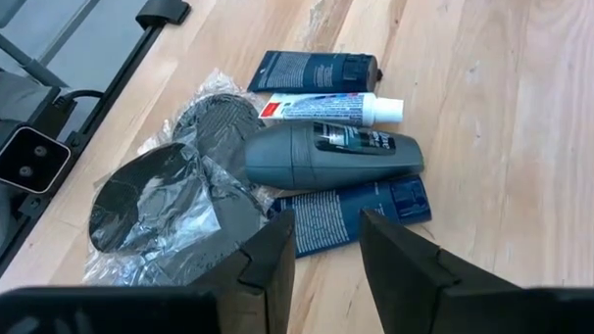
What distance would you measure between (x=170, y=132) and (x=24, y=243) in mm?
144

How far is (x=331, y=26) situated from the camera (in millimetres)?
283

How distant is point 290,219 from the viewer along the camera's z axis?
0.095 meters

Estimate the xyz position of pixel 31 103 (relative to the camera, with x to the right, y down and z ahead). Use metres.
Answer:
(-0.500, -0.120, 0.591)

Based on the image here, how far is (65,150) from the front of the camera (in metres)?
0.261

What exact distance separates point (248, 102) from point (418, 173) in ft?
0.463

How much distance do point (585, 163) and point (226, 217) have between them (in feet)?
0.731

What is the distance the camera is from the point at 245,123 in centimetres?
24.6

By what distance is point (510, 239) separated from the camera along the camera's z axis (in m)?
0.182

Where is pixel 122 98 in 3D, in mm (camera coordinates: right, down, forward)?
(-164, -64, 296)

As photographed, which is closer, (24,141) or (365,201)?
(365,201)

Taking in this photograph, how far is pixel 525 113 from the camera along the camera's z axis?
21.2cm

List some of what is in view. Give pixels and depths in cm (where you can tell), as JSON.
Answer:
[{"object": "dark roll-on bottle", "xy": [334, 153], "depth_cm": 18.7}, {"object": "flat dark blue packet", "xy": [354, 214]}, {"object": "dark grey mesh puffs", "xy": [167, 201]}, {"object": "thin white tube", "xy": [329, 109], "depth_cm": 22.2}]

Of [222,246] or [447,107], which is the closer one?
[222,246]

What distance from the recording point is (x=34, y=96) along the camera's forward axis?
607 millimetres

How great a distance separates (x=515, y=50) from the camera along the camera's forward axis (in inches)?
9.25

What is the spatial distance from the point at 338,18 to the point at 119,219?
244mm

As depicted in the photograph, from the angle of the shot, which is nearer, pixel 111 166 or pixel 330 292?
pixel 330 292
